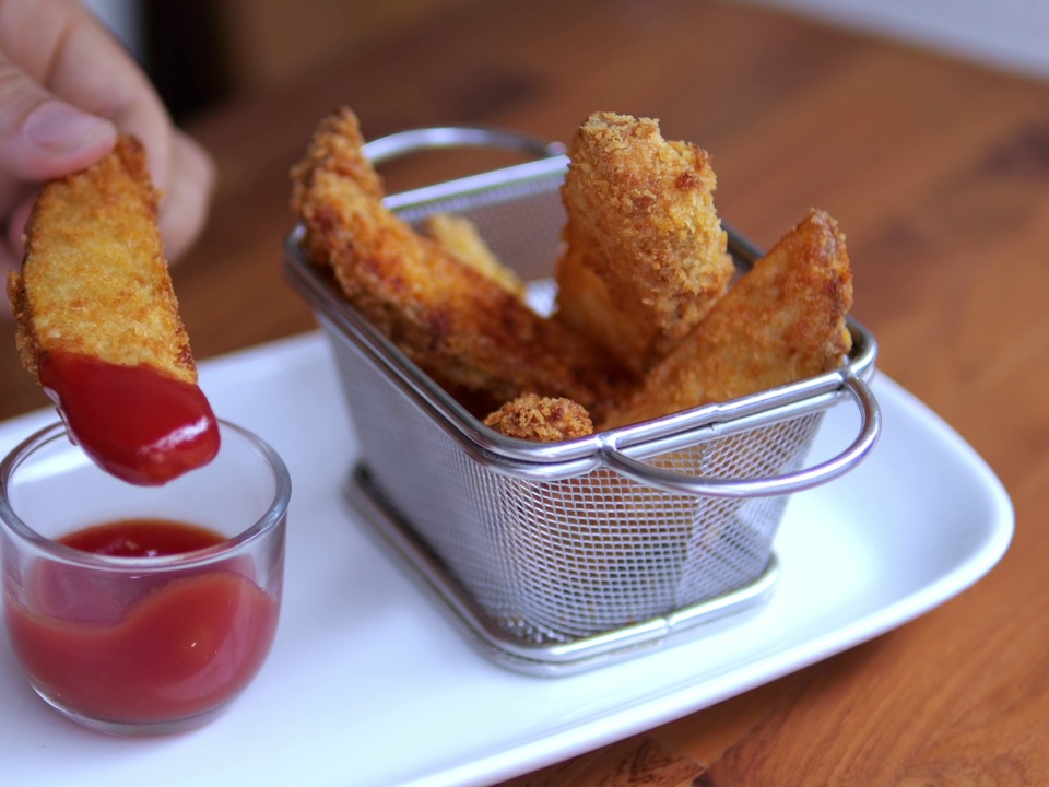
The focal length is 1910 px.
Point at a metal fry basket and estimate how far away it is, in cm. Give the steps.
Position in the image: (578, 497)
Edges: (289, 254), (758, 602)
Span in pixels = √((758 − 289)² + (602 − 254)²) = 584 px
Actual span ≈ 12.6 cm
Depth = focal length × actual span / span in pixels = 1910 × 12.6 / 584 = 41.2 cm
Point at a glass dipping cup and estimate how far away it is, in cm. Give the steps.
Position in the image: (140, 602)
Edges: (0, 580), (280, 586)
Span in pixels = √((280 − 0)² + (586 − 580)²) = 280 px
Actual span ≈ 5.5 cm
Depth = focal length × actual span / span in pixels = 1910 × 5.5 / 280 = 37.5 cm
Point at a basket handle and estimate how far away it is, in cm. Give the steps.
Position in the image: (768, 482)
Edges: (620, 473), (877, 437)
Span in pixels = √((877 − 620)² + (473 − 437)²) = 260 px
Actual span ≈ 5.0 cm
Depth = focal length × actual span / span in pixels = 1910 × 5.0 / 260 = 36.7 cm
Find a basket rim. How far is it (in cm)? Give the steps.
Position in the image: (598, 442)
Edges: (287, 278), (870, 442)
Span in pixels = √((870 − 287)² + (442 − 278)²) = 606 px
Actual span ≈ 12.3 cm
Depth = focal length × actual span / span in pixels = 1910 × 12.3 / 606 = 38.8 cm
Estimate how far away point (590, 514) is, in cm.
39.9
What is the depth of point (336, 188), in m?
0.436
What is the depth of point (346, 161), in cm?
44.4
